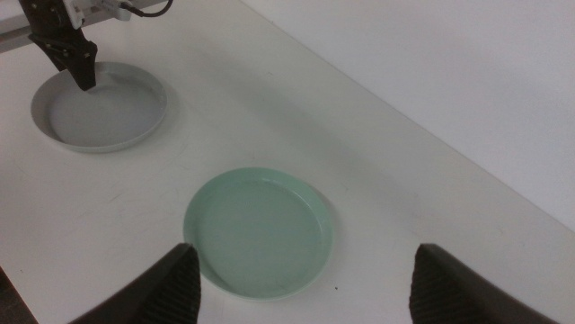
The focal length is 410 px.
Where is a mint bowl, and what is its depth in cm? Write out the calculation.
Pixel: (259, 231)
Opposite edges: (185, 215), (329, 251)
Size in pixels = √((329 - 185)² + (251 - 215)²) = 148 px
Real size ≈ 18.7 cm
Distance from the camera = focal length × real size / size in pixels = 410 × 18.7 / 148 = 51.8 cm
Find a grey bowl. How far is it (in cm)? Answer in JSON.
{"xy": [99, 107], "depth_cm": 62.3}
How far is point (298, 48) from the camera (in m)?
0.777
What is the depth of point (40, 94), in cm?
60.8
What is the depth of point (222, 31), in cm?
76.8
